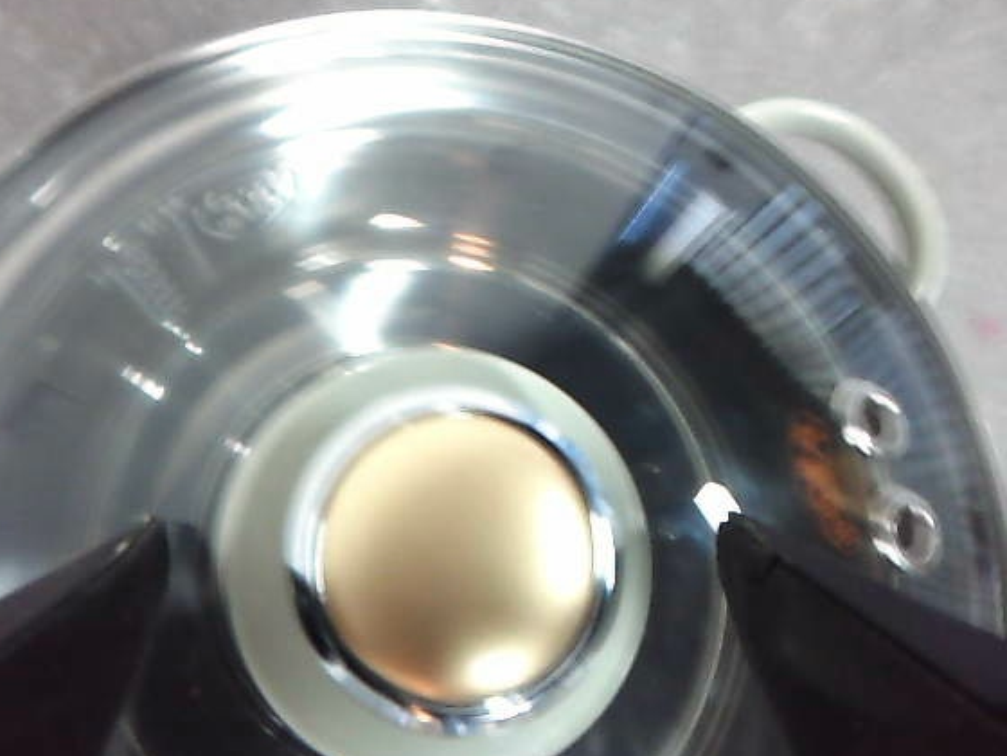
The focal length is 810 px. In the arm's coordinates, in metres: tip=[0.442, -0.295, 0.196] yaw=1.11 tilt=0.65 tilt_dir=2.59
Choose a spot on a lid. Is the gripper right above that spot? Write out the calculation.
Lid: at (218, 305)
Spot straight below the gripper: (444, 542)
Error right in the image ~ -0.051 m
Error up in the image ~ 0.060 m
Image right, in the arm's axes = (cos(yaw), sin(yaw)) = (cos(1.11), sin(1.11)) = (0.445, 0.896)
Image up, in the arm's axes = (-sin(yaw), cos(yaw)) = (-0.896, 0.445)
Move = error right * image right + error up * image up = -0.051 * (0.445, 0.896) + 0.060 * (-0.896, 0.445) = (-0.076, -0.019) m
Goal = tip + move = (0.442, -0.295) + (-0.076, -0.019) = (0.366, -0.314) m
Length of the move = sqrt((-0.076)**2 + (-0.019)**2) = 0.078 m
Lined up (within 0.02 m)? 0.078 >= 0.02, so no
